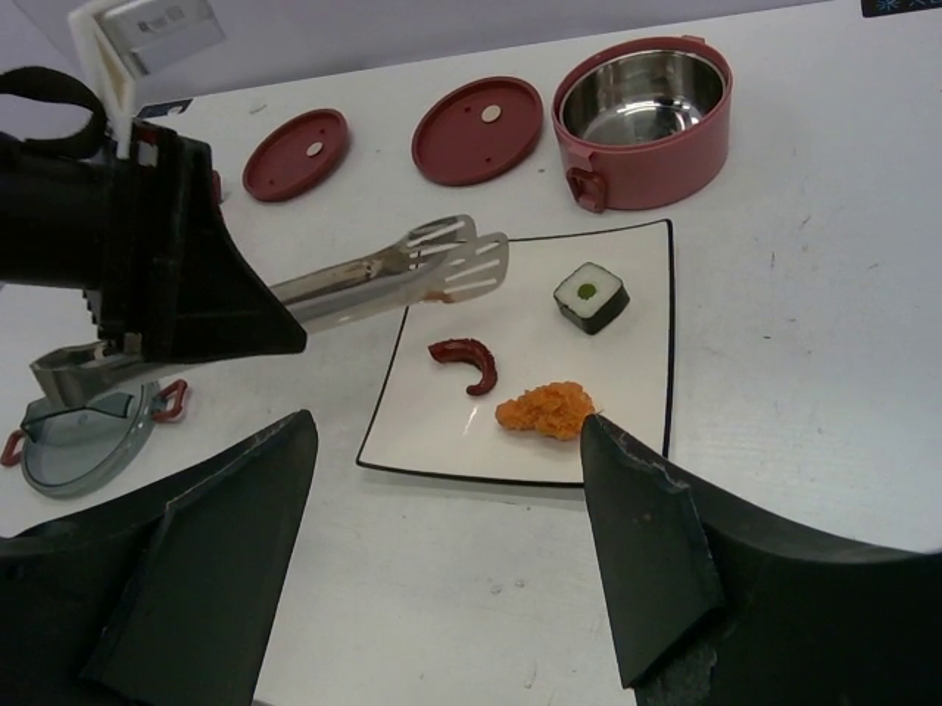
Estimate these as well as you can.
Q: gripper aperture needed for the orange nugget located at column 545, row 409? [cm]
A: Around 3.2 centimeters across.
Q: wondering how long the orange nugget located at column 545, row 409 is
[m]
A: I'd put the orange nugget located at column 545, row 409 at 0.070 meters.
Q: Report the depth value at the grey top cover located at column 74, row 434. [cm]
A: The depth is 54.3 centimeters.
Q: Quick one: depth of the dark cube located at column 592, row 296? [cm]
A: Approximately 42.2 centimeters.
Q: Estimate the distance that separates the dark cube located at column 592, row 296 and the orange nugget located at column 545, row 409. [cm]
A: Just about 10.2 centimeters.
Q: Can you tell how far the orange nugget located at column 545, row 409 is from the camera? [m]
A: Close to 0.371 meters.
